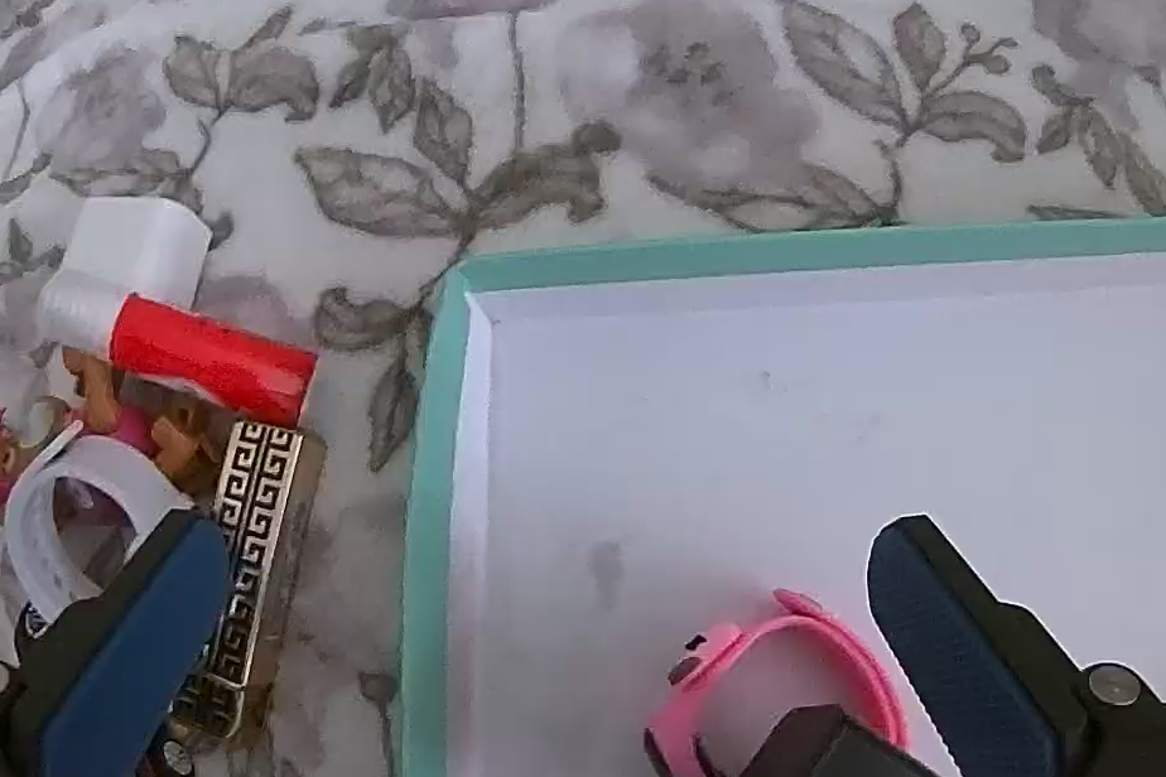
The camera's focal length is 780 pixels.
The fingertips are 4.7cm off the work surface.
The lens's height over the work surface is 17.8cm.
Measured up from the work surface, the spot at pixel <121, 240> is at 2.6cm.
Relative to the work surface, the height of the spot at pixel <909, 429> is 0.0cm.
